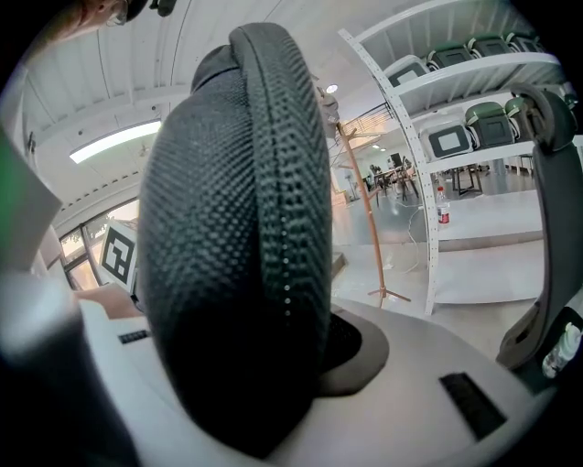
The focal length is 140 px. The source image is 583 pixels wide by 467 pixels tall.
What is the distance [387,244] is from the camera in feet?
4.60

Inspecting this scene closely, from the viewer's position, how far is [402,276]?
1200 mm

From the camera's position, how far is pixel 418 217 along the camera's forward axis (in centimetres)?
156.3

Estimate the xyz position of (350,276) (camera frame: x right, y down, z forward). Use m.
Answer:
(0.746, 0.547, 1.641)

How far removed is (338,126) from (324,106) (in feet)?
0.53

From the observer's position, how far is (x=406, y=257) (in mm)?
1231

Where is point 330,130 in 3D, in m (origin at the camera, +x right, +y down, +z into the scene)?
(0.231, -0.600, 0.670)

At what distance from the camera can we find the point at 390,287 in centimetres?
114.7

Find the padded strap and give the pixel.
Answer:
(263, 229)

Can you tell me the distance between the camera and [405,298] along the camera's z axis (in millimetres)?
912

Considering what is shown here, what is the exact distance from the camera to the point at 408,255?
121.2 centimetres

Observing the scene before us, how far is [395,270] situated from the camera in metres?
1.32
